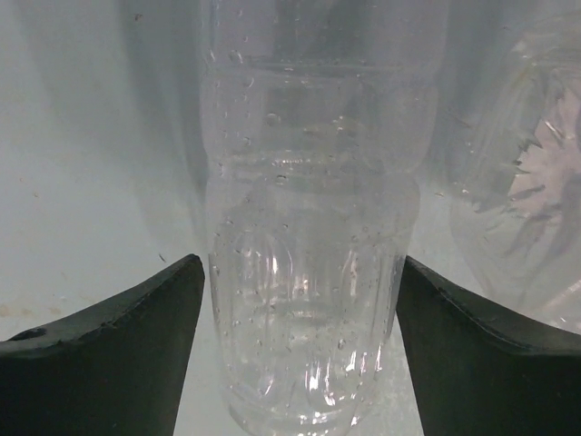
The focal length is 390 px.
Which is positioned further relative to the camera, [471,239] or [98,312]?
[471,239]

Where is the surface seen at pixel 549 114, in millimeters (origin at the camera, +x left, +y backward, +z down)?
(-94, -139, -37)

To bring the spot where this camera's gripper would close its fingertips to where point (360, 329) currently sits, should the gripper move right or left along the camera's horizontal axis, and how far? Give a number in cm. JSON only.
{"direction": "right", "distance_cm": 2.7}

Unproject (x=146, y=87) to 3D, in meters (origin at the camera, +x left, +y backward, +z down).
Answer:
(0.055, -0.150, -0.050)

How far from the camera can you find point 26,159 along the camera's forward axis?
16.6 cm

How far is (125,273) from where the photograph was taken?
184 millimetres

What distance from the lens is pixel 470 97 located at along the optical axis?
0.457ft

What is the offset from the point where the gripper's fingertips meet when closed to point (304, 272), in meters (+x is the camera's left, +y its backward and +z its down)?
(-0.003, -0.011, 0.004)

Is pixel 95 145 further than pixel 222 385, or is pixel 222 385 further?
pixel 222 385

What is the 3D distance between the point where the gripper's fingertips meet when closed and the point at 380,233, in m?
0.04

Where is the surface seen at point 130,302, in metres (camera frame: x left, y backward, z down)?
(0.041, -0.100, 0.022)

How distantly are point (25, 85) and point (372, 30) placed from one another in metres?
0.13

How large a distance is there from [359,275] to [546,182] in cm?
8.1

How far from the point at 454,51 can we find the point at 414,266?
0.249ft

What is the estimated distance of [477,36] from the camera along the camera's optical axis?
5.17 inches

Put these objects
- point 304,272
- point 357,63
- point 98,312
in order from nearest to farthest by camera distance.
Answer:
1. point 98,312
2. point 357,63
3. point 304,272

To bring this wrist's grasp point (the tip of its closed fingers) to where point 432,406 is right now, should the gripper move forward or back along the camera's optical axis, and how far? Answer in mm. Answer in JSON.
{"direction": "back", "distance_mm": 45}

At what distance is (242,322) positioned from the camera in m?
0.17

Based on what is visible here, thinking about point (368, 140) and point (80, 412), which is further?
point (368, 140)

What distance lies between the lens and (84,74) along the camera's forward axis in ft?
0.49

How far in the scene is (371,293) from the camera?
163 mm

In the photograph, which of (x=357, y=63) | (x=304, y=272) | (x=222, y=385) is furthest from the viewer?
(x=222, y=385)

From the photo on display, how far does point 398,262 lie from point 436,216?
2.5 centimetres

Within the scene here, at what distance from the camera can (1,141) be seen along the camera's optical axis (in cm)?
16.4

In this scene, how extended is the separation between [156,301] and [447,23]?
5.04 inches

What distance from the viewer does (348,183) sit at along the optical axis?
0.15 m

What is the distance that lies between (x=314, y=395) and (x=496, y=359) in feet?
0.40
